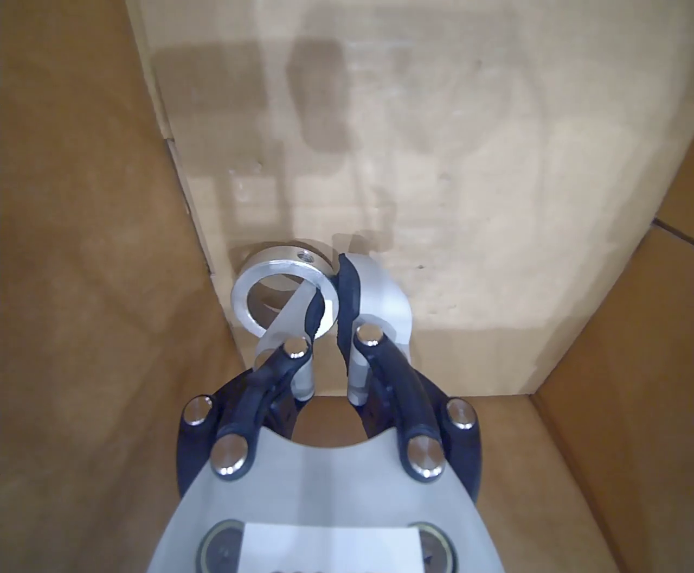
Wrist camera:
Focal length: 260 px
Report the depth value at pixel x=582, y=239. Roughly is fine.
117 mm
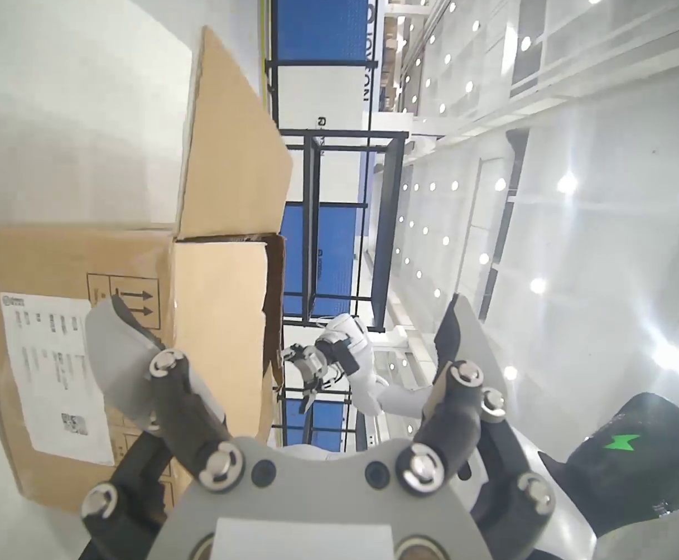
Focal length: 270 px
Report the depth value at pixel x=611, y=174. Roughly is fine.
3107 mm
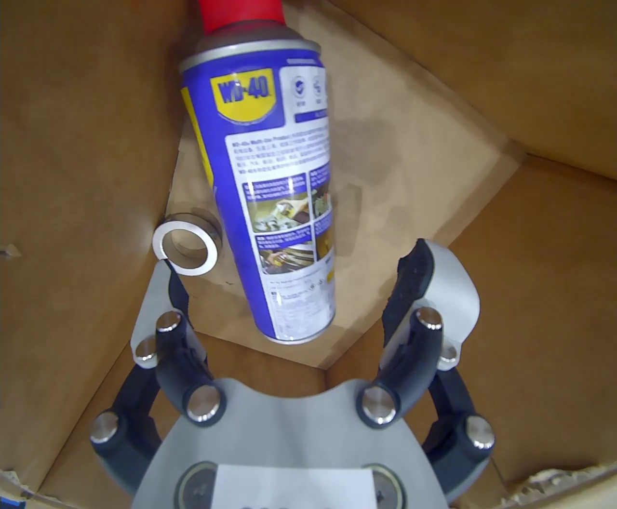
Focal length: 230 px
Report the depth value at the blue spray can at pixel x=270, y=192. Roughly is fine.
102 mm
